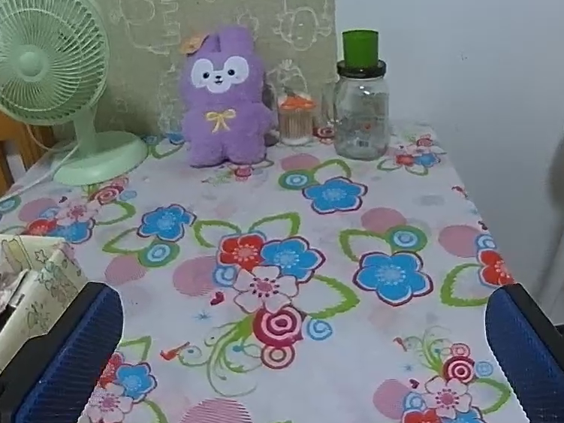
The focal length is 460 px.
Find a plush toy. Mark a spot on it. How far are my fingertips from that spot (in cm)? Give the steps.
Where the fingertips would meet: pixel (307, 286), depth ≈ 12.9 cm
Plush toy: pixel (226, 99), depth ≈ 67.5 cm
Ahead = object depth - fingertip depth = 67.5 - 12.9 = 54.6 cm
Right of the fingertips ≈ -11.5 cm
Down from the fingertips ≈ -12.4 cm
Straight-line distance = √(ahead² + right² + down²) = √(54.6² + (-11.5)² + (-12.4)²) = 57.2 cm
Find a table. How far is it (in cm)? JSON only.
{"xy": [307, 396], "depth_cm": 33.0}
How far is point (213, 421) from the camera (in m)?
0.309
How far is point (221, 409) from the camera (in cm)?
31.9
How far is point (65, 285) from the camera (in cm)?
35.0
